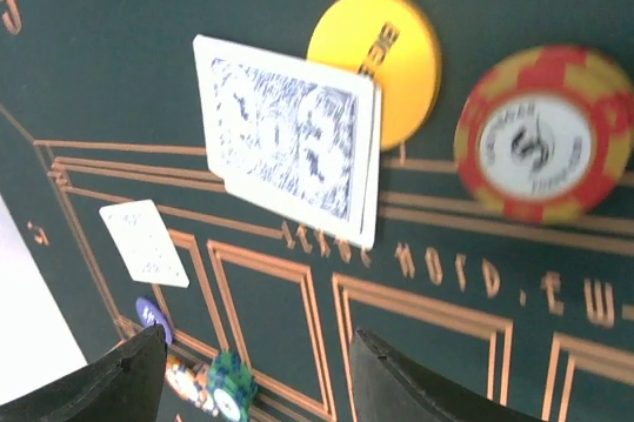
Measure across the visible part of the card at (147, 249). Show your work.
True size ≈ 6.5 cm
Edges: (125, 204), (164, 283)
Apparent size = √((164 - 125)² + (283 - 204)²) = 88 px
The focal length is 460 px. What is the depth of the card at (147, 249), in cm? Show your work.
Distance from the camera = focal length × true size / apparent size = 460 × 6.5 / 88 = 34.0 cm
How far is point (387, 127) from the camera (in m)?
0.15
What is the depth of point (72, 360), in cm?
72.0
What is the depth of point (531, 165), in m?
0.12
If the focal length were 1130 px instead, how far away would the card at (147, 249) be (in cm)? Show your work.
Distance from the camera = focal length × true size / apparent size = 1130 × 6.5 / 88 = 83.5 cm
